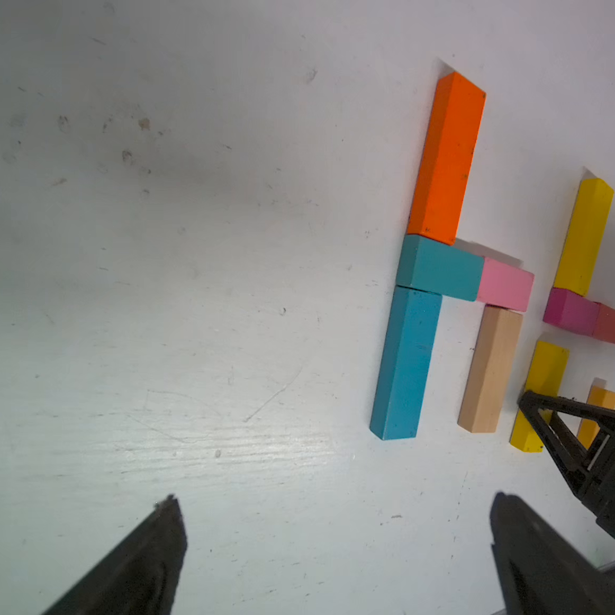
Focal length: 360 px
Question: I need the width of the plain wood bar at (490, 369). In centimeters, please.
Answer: Roughly 3.2 centimeters

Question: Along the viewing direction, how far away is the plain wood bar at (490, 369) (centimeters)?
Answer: Roughly 26.3 centimeters

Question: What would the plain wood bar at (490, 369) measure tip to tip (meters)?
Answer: Roughly 0.089 meters

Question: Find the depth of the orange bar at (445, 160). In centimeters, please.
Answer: Roughly 21.1 centimeters

